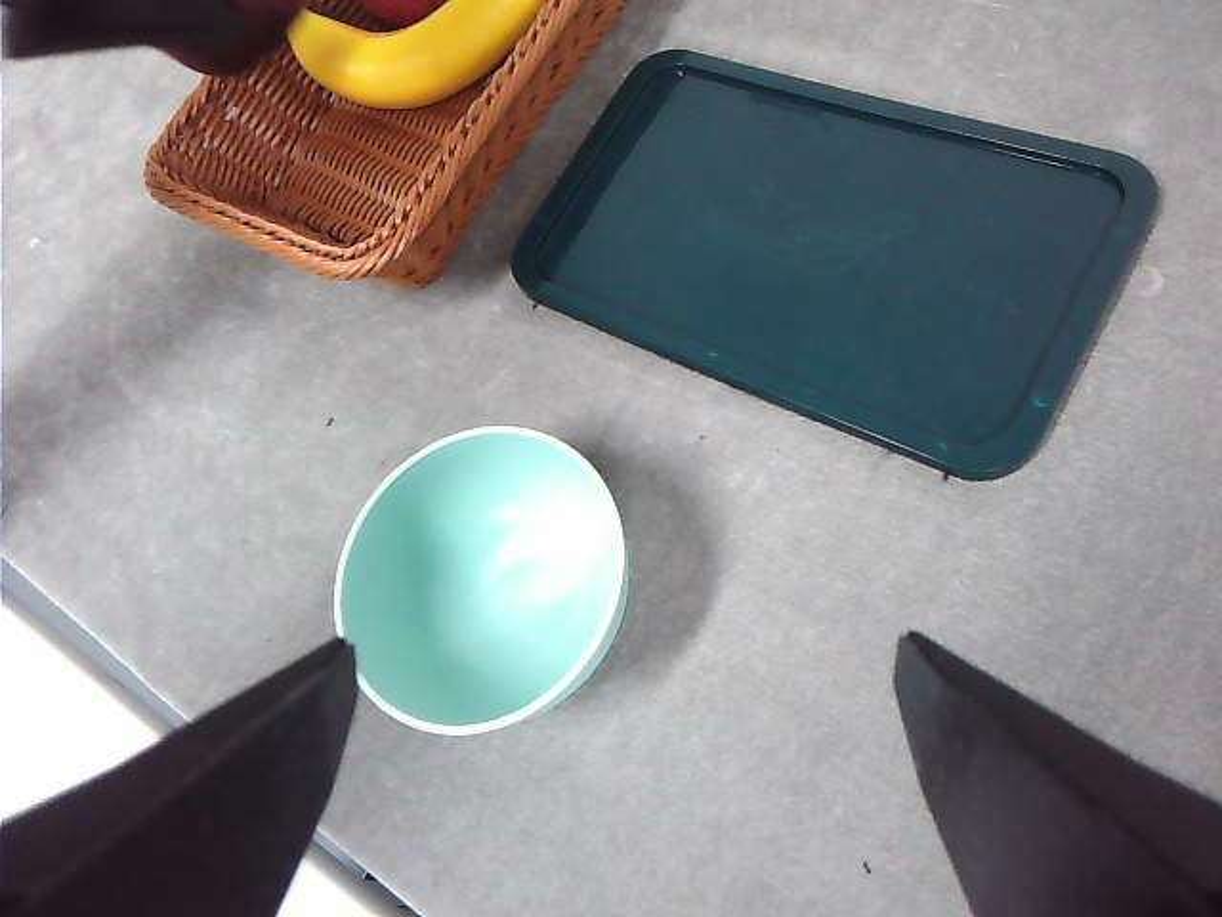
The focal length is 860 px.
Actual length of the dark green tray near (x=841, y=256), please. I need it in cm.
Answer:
It's 27.2 cm long.
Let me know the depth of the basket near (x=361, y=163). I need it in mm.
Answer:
503 mm.
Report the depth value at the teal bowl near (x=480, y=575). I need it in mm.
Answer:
Depth: 390 mm.
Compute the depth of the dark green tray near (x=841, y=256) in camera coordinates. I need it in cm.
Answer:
Estimated at 39.7 cm.
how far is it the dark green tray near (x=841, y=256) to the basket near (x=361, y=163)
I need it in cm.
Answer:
28.5 cm or so.
